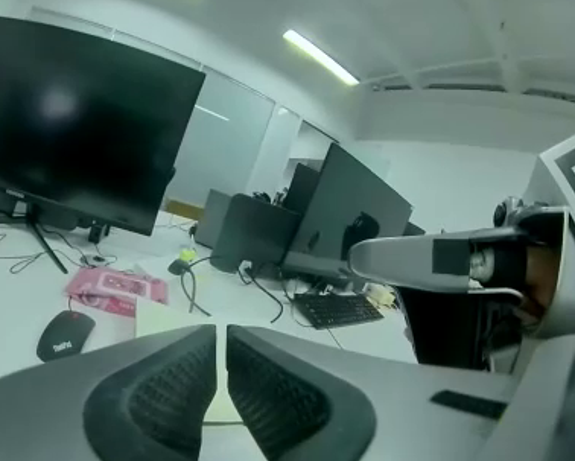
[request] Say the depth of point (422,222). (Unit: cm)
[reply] 318.0 centimeters or so.
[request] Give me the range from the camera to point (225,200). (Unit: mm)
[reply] Depth: 832 millimeters.
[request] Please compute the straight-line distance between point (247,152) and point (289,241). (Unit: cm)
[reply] My estimate is 295.3 centimeters.
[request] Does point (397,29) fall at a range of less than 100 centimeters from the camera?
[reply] Nope
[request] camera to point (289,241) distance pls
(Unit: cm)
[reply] It's 66.1 centimeters away.
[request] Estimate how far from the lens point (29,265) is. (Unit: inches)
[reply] Looks like 10.5 inches.
